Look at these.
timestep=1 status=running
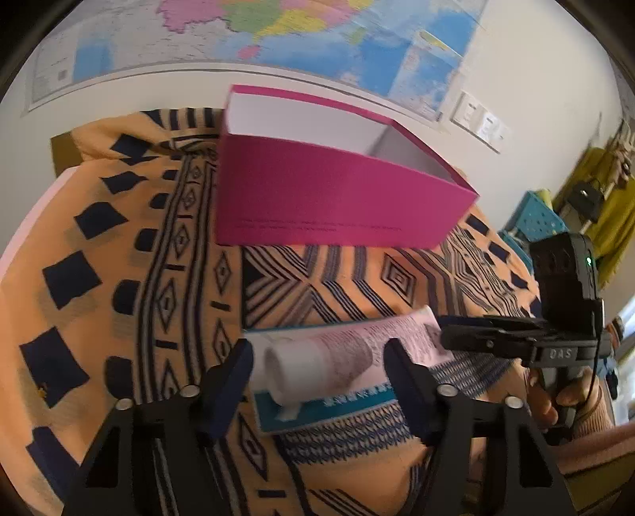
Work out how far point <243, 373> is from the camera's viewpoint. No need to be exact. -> 10 cm
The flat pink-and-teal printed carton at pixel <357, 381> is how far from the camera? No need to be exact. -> 13 cm
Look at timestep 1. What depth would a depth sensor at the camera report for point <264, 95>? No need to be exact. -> 29 cm
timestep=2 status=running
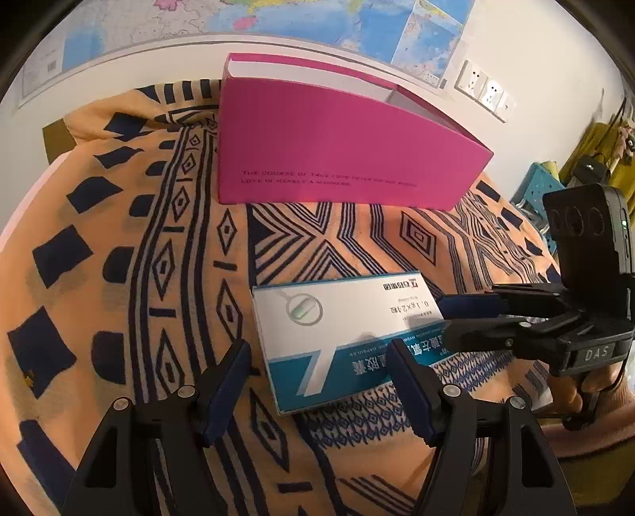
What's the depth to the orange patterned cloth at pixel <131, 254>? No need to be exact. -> 13 cm
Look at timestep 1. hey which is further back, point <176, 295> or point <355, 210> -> Point <355, 210>
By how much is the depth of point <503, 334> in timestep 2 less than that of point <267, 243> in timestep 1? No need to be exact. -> 13 cm
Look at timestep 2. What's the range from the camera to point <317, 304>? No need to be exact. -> 13 cm
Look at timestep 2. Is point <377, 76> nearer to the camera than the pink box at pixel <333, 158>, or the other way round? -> The pink box at pixel <333, 158>
